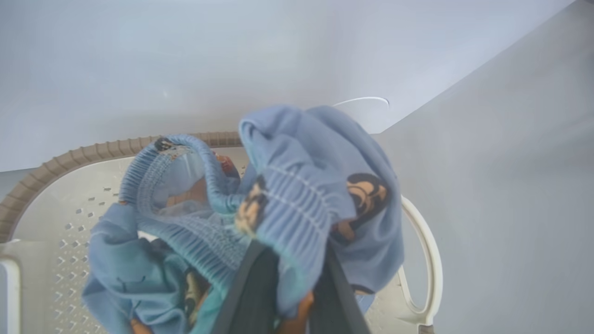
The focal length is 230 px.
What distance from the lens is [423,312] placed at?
19.4 centimetres

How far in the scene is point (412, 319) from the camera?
203 mm

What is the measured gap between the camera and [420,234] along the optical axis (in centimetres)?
19.7

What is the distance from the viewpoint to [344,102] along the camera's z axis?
22.9 centimetres

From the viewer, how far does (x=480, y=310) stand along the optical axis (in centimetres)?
32.2

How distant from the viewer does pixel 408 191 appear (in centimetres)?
35.9

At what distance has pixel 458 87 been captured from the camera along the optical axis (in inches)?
10.04
